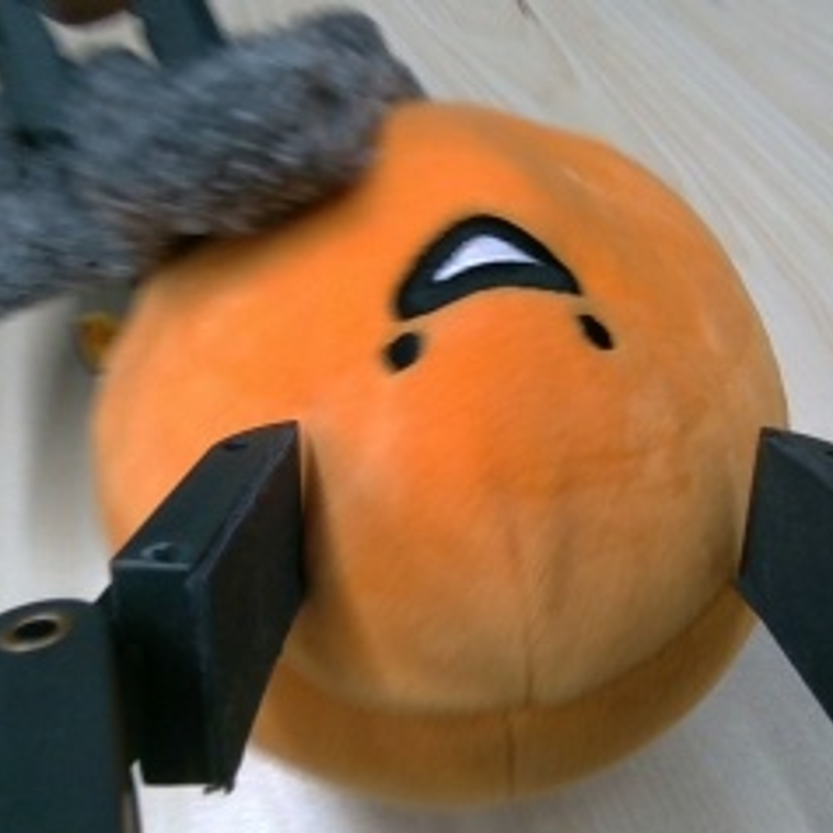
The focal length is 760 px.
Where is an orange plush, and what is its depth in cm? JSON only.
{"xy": [491, 320], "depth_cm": 9.0}
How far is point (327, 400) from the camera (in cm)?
9.5
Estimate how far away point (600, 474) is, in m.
0.09
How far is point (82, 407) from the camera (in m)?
0.22
